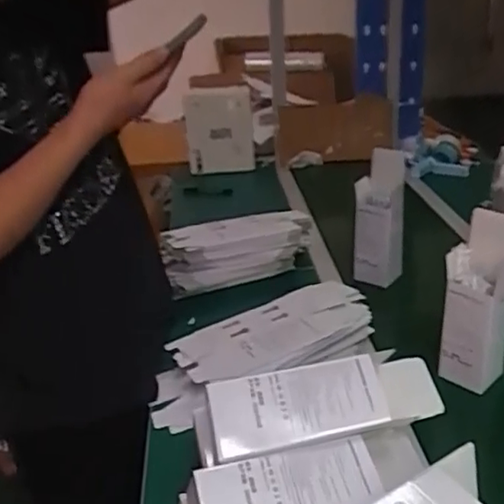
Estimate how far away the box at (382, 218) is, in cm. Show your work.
Endpoints: (381, 148), (377, 286)
Physical span ≈ 26.4 cm
Apparent span = √((381 - 377)² + (286 - 148)²) = 138 px
Focal length ≈ 610 px
Distance = focal length × physical span / apparent span = 610 × 26.4 / 138 = 116.7 cm
